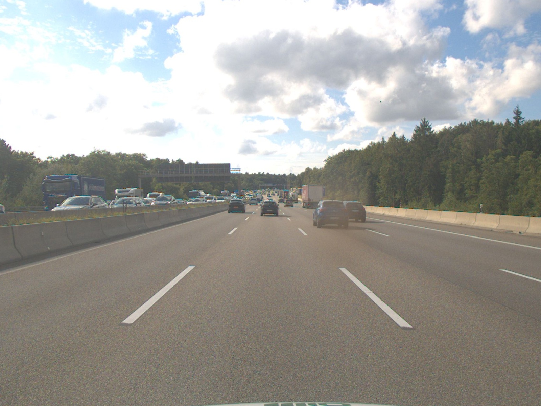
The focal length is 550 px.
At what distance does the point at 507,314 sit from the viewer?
747 centimetres

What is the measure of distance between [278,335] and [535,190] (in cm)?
8090

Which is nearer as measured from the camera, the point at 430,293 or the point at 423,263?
the point at 430,293

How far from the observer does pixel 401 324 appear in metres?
6.82

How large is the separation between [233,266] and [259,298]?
14.0 ft

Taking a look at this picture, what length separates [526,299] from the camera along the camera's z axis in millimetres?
8643

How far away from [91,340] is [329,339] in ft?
8.64

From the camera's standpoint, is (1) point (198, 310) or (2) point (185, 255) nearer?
(1) point (198, 310)

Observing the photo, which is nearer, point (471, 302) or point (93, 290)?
point (471, 302)

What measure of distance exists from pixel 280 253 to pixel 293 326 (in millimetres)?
9362

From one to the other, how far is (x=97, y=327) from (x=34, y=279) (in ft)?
14.5

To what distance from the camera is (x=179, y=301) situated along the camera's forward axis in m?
8.26

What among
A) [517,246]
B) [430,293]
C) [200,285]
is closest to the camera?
[430,293]

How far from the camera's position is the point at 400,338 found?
6104 mm

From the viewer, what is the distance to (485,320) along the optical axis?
7.02 meters

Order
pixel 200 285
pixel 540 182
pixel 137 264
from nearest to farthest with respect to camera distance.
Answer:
pixel 200 285, pixel 137 264, pixel 540 182

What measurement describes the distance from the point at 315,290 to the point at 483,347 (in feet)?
12.9

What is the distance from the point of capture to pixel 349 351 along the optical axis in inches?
219

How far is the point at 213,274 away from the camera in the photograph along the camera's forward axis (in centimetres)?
1125

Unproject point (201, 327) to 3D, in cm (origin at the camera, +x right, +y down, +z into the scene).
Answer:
(-83, 144, 666)

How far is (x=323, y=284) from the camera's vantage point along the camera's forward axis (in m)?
10.1

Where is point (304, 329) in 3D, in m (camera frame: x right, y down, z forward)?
(0.41, 1.46, 6.60)

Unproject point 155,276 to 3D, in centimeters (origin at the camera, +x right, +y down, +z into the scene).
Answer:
(-230, 141, 1098)
